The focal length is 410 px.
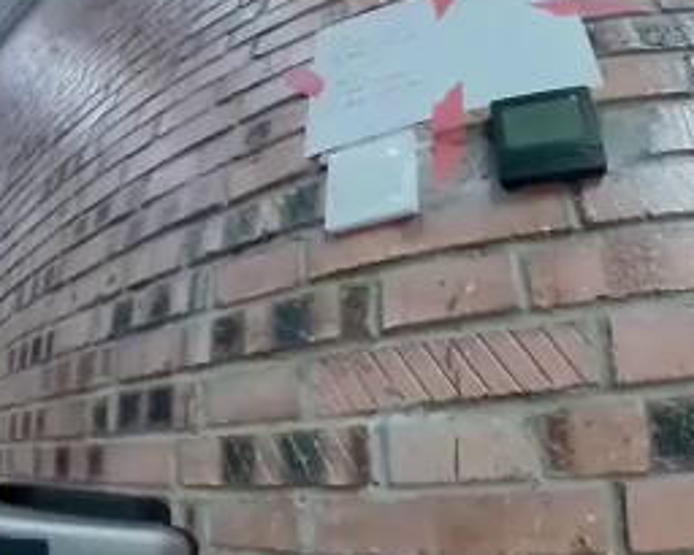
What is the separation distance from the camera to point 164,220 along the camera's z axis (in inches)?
21.45

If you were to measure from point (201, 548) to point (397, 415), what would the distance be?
253mm

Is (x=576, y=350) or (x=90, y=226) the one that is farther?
(x=90, y=226)

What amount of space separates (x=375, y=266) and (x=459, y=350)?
10.7 centimetres

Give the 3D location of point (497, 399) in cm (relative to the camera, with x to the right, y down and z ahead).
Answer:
(10.6, 8.4, 26.8)

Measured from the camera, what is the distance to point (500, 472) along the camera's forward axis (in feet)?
0.809

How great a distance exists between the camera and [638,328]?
9.25 inches

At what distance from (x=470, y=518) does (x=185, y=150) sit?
1.863ft

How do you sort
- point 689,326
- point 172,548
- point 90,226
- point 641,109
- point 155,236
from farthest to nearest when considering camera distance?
1. point 90,226
2. point 155,236
3. point 641,109
4. point 689,326
5. point 172,548

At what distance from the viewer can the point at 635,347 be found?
23.1 centimetres

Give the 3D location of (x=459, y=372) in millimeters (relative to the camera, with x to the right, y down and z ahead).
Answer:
(82, 68, 288)

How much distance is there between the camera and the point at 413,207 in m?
0.351

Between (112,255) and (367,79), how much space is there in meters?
0.417

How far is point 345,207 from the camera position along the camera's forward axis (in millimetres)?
387

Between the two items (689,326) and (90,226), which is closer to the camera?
(689,326)

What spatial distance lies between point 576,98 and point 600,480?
1.003 ft

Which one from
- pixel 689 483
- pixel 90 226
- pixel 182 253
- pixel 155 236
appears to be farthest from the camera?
pixel 90 226

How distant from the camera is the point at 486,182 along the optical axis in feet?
1.098

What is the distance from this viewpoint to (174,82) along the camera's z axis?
68.8 centimetres

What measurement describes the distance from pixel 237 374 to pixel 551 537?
31.3 centimetres

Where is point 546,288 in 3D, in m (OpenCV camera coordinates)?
(0.143, 0.003, 0.278)

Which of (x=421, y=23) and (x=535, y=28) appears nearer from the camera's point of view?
(x=535, y=28)

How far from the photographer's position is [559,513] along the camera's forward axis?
0.216m
